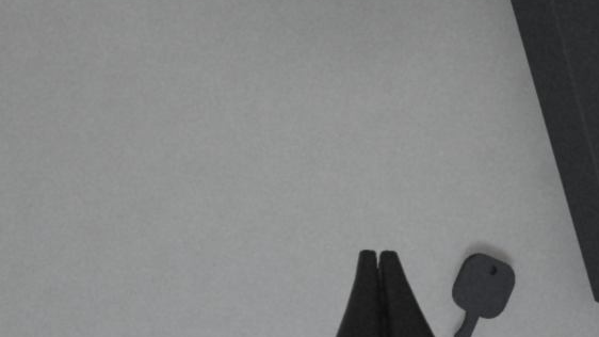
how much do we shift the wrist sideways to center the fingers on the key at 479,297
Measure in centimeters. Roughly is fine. Just about 5 cm right.
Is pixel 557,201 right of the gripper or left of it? right
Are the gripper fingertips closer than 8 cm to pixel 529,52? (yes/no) no
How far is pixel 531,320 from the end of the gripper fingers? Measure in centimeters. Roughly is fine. About 13 cm straight-line.
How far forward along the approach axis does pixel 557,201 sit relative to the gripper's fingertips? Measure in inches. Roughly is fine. Pixel 557,201 is 4 in ahead.
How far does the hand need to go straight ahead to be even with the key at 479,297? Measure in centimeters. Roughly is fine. Approximately 6 cm.
